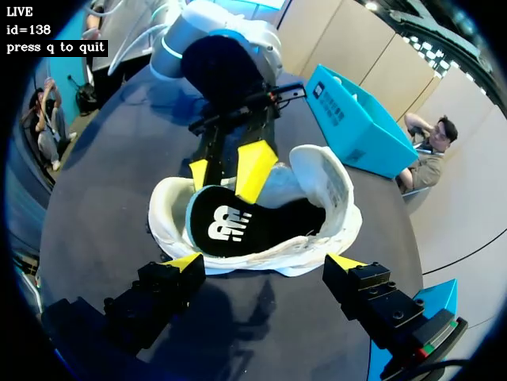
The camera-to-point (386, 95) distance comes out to 61.9 inches.
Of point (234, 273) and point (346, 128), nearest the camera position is point (234, 273).
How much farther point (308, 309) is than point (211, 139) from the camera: 1.8 inches.
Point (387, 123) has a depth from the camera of 18.3 inches.
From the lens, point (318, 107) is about 17.6 inches away.
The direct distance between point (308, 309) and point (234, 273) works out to 4.8 inches.
